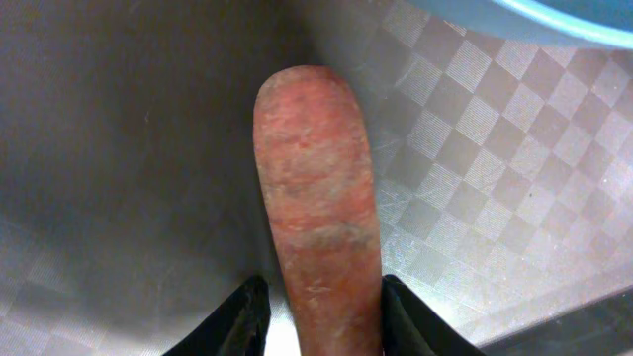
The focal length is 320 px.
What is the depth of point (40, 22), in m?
0.08
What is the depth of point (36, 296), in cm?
8.8
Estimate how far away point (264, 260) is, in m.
0.10
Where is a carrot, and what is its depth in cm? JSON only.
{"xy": [313, 157], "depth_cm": 7.1}
